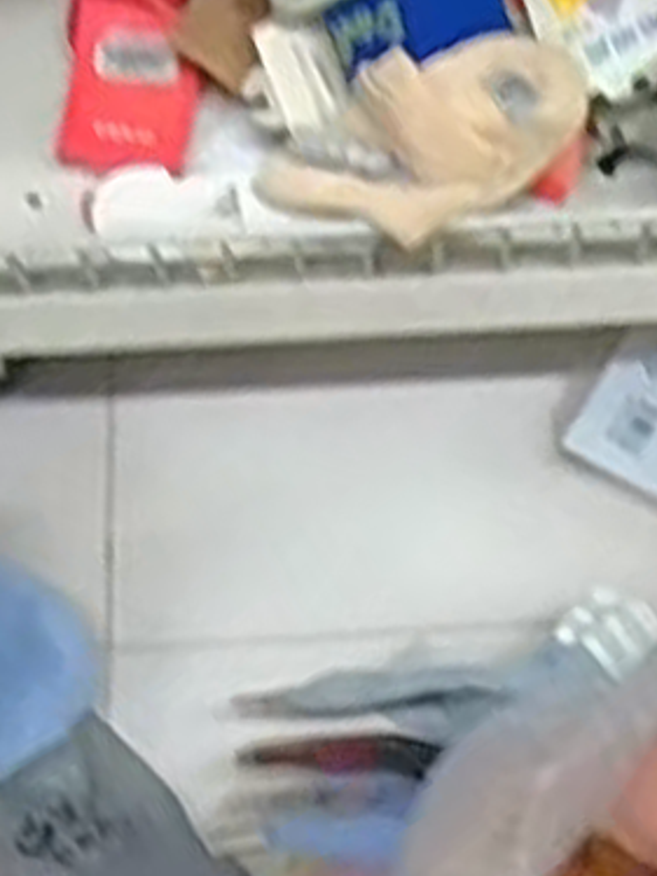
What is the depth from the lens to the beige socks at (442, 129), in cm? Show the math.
Edge pixels: (255, 184), (588, 87)
Real size across the line of sight ~ 14.0 cm
Apparent size = sqrt((588 - 255)**2 + (184 - 87)**2) = 347 px
Focal length ~ 1690 px
Depth = focal length * real size / apparent size = 1690 * 14.0 / 347 = 68.2 cm
